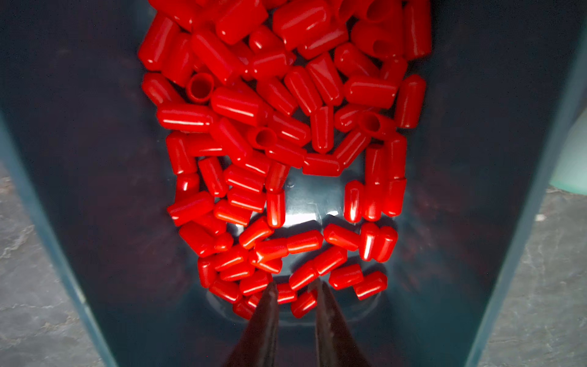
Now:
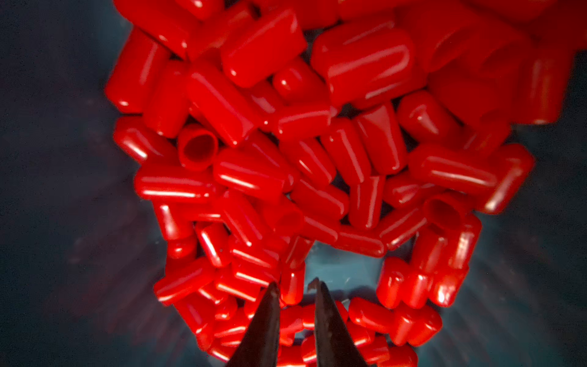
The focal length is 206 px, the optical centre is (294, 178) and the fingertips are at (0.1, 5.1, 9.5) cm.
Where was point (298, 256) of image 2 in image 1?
[278, 180]
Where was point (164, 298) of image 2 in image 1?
[175, 217]
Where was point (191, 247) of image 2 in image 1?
[195, 181]
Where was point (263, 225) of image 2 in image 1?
[249, 146]
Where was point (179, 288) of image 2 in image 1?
[187, 211]
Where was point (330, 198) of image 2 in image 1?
[296, 128]
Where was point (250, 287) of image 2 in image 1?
[242, 212]
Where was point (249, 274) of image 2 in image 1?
[241, 201]
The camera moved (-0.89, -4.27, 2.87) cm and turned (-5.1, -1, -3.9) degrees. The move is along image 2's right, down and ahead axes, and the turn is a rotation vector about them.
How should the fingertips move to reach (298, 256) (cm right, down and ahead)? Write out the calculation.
In image 1: (278, 180)
Lens distortion: small
Corrected for the turn = (278, 180) rotated by (5.1, 1, 3.9) degrees = (282, 161)
Parallax in y = 161 − 256 = -95 px
Pixels from centre = 161 − 178 = -17 px
Depth = (focal length × move down − pixels from centre × move ahead) / parallax = (206 × (-4.27) − (-17) × 2.87) / (-95) = (-879.62 − (-48.79)) / (-95) = -830.83 / (-95) = 8.7 cm
Right of the camera ≈ 0.2 cm
Down from the camera ≈ 3.1 cm
Offset = (right, down, depth) − fingertips = (0.2, 3.1, 8.7) − (0.1, 5.1, 9.5) = (0.1, -2.0, -0.8) cm
If I closed now, would that point be between the fingertips? no
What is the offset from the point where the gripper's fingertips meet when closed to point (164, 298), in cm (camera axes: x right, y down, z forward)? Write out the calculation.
In image 1: (175, 217)
Lens distortion: small
Corrected for the turn = (175, 217) rotated by (5.1, 1, 3.9) degrees = (179, 190)
Parallax in y = 190 − 298 = -108 px
Pixels from centre = 190 − 178 = 12 px
Depth = (focal length × move down − pixels from centre × move ahead) / parallax = (206 × (-4.27) − 12 × 2.87) / (-108) = (-879.62 − 34.44) / (-108) = -914.06 / (-108) = 8.5 cm
Right of the camera ≈ -5.4 cm
Down from the camera ≈ 4.6 cm
Offset = (right, down, depth) − fingertips = (-5.4, 4.6, 8.5) − (0.1, 5.1, 9.5) = (-5.5, -0.5, -1.0) cm
If I closed now, would that point be between the fingertips? no
